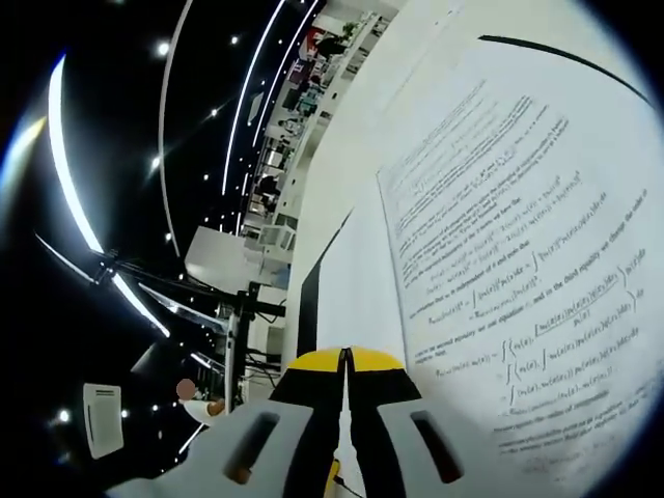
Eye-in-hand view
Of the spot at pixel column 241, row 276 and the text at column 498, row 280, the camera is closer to the text at column 498, row 280.
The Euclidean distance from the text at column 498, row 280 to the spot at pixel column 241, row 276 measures 447.5 cm.
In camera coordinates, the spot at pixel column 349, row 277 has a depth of 23.1 cm.
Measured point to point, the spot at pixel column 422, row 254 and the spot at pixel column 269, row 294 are 180.9 cm apart.
